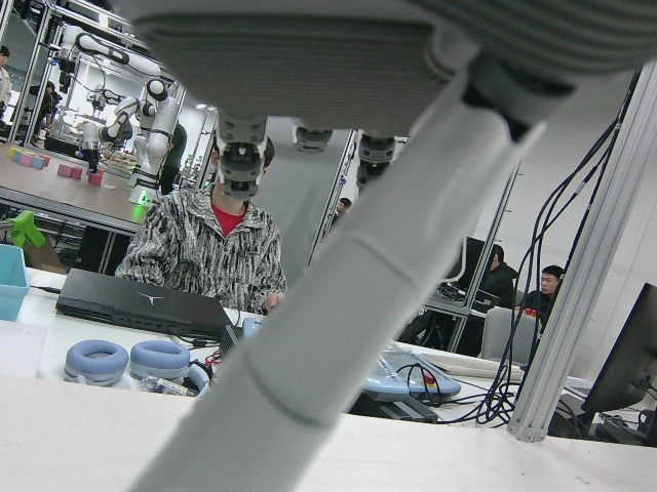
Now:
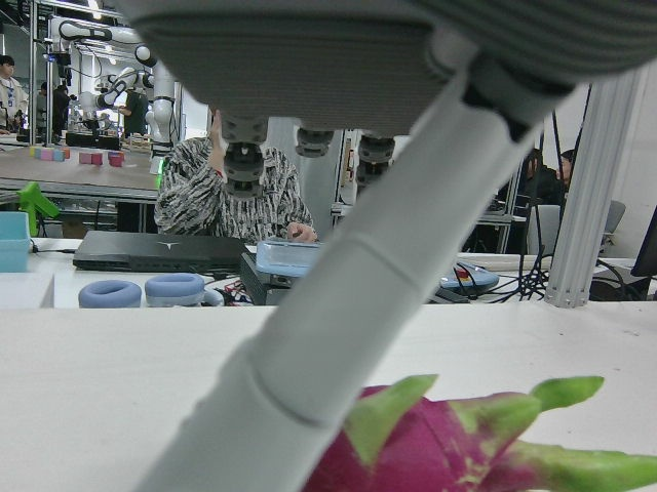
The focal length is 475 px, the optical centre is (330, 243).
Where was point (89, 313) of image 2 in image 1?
[90, 391]
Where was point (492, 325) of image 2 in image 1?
[461, 455]
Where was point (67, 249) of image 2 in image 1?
[49, 287]
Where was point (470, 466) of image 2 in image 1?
out of view
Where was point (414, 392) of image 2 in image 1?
out of view
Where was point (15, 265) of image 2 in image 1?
[8, 311]
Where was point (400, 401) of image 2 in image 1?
out of view
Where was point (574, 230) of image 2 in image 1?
[543, 371]
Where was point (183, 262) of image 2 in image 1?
[165, 323]
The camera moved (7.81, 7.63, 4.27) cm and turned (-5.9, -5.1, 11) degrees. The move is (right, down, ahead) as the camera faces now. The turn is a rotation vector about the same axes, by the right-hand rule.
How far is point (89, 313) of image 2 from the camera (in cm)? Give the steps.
In image 1: (90, 391)
Lens distortion: small
Corrected for the turn = (90, 391) rotated by (5.9, 5.1, -11) degrees = (172, 371)
Parallax in x = 172 - 89 = 83 px
Pixels from centre = 172 - 330 = -158 px
Depth = (focal length × move right - pixels from centre × move ahead) / parallax = (475 × 7.81 - (-158) × 4.27) / 83 = (3709.75 - (-674.66)) / 83 = 4384.41 / 83 = 52.8 cm
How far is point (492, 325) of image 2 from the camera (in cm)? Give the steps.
In image 1: (461, 455)
Lens distortion: small
Corrected for the turn = (461, 455) rotated by (5.9, 5.1, -11) degrees = (535, 372)
Parallax in y = 372 - 325 = 47 px
Pixels from centre = 372 - 243 = 129 px
Depth = (focal length × move down - pixels from centre × move ahead) / parallax = (475 × 7.63 - 129 × 4.27) / 47 = (3624.25 - 550.83) / 47 = 3073.42 / 47 = 65.4 cm
